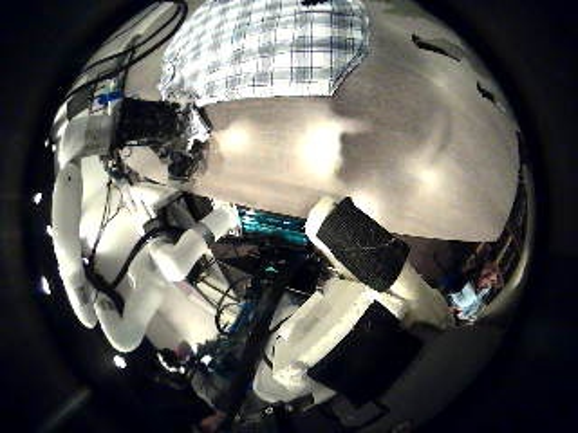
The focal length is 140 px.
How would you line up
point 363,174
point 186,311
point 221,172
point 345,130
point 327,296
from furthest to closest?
point 186,311, point 221,172, point 327,296, point 363,174, point 345,130

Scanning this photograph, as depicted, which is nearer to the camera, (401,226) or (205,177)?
(401,226)

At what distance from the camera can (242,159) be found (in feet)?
0.927

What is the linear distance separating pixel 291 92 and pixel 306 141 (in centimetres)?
8.6

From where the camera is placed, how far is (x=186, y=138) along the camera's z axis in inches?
11.22

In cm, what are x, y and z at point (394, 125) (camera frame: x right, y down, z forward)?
(17.3, -13.8, 15.0)

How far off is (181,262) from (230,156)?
1.022ft

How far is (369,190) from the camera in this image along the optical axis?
0.730 ft

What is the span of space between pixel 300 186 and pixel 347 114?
6.16 inches

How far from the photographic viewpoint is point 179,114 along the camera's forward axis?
24.4 centimetres

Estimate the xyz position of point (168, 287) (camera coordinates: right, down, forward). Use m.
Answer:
(-3.824, 2.487, 3.243)

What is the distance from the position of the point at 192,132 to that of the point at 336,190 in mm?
365

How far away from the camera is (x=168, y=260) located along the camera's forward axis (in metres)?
0.281

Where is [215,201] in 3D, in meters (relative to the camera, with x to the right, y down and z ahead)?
(-0.276, -0.048, 0.512)

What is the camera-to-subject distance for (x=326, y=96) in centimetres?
16.8

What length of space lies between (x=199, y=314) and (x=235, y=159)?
5.194 m

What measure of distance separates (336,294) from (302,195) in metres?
0.211

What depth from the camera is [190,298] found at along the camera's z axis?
342.3cm

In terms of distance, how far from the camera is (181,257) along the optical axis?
0.312m

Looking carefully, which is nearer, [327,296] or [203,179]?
[327,296]

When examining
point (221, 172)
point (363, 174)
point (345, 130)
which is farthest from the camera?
point (221, 172)

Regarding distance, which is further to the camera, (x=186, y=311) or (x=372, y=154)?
(x=186, y=311)

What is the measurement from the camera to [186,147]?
1.003 feet
